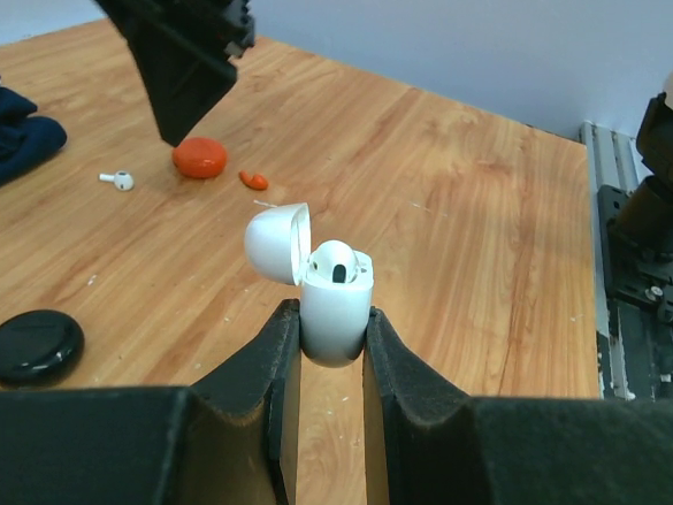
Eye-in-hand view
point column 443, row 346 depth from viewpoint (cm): 32.0
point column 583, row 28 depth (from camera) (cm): 62.8
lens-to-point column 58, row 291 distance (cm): 29.5
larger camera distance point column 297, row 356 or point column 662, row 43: point column 662, row 43
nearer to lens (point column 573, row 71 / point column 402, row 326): point column 402, row 326
